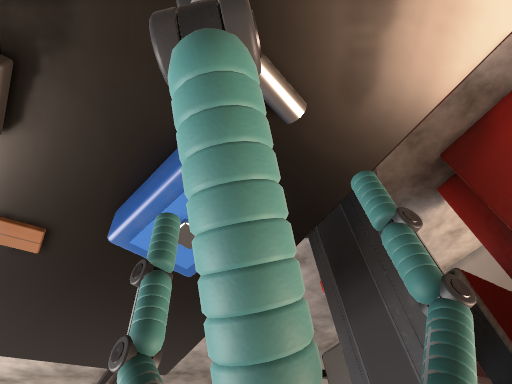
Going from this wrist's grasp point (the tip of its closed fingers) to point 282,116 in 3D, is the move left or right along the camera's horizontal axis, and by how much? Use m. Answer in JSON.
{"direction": "right", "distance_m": 0.030}

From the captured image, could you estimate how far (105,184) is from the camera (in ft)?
1.28

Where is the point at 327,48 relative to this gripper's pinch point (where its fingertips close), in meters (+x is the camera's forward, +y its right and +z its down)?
(0.138, 0.073, -0.121)

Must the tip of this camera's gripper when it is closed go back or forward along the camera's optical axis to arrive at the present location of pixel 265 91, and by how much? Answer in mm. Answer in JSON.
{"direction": "forward", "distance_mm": 130}

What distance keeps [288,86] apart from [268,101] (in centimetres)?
2.4

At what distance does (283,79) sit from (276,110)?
0.03 metres

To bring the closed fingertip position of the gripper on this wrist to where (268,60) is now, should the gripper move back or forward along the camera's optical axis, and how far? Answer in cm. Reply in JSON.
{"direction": "forward", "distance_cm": 12.2}

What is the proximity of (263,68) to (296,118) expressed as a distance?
6.2 centimetres

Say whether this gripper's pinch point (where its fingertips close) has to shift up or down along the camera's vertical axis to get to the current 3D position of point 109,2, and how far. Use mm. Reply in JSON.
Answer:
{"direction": "up", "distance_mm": 141}

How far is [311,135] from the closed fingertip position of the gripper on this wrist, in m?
0.22

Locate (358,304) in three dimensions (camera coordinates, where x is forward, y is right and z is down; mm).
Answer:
(826, 269, 295)

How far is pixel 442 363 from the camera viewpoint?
0.10m

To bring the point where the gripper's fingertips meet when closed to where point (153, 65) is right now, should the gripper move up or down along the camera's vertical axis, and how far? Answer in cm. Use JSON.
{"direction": "up", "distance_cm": 10.1}

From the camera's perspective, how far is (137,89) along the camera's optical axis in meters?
0.32

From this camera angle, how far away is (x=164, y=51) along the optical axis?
0.05 metres

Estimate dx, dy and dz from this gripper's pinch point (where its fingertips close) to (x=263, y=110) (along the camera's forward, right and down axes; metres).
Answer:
(-0.122, 0.003, 0.008)

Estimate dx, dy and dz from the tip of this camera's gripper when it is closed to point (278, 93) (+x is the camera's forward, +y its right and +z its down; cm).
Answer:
(13.2, 2.4, -7.4)

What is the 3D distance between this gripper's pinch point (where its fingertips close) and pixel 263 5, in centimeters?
18.2

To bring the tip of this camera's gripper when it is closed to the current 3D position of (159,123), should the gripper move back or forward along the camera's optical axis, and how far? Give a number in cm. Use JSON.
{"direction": "forward", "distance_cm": 17.2}

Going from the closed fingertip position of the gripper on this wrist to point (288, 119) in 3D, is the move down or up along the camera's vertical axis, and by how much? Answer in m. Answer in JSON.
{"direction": "up", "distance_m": 0.054}
